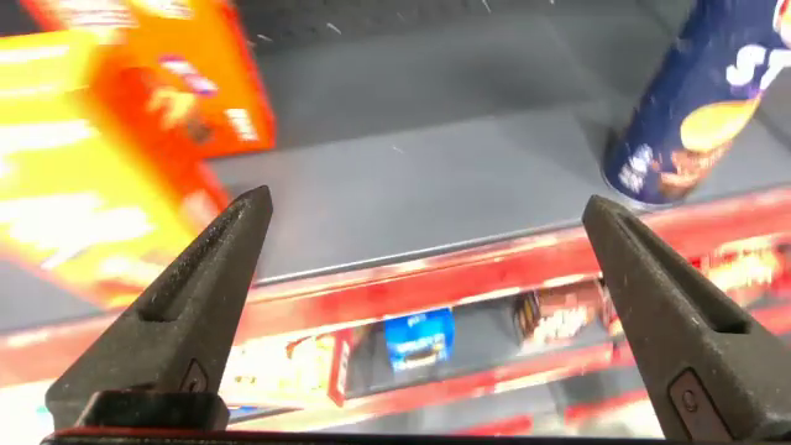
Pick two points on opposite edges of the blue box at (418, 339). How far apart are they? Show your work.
True size ≈ 9.5 cm
Edges: (387, 346), (454, 333)
Size in pixels = √((454 − 387)² + (346 − 333)²) = 68 px
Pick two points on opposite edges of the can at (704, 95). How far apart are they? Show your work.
True size ≈ 5.7 cm
Edges: (659, 69), (748, 121)
Size in pixels = √((748 − 659)² + (121 − 69)²) = 103 px
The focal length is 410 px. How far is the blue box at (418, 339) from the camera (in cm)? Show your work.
Depth = focal length × true size ÷ size in pixels = 410 × 9.5 ÷ 68 = 57.3 cm
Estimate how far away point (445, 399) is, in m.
0.667
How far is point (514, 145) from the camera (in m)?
0.345
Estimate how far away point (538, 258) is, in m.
0.295
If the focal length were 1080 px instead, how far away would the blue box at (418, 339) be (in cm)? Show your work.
Depth = focal length × true size ÷ size in pixels = 1080 × 9.5 ÷ 68 = 150.9 cm
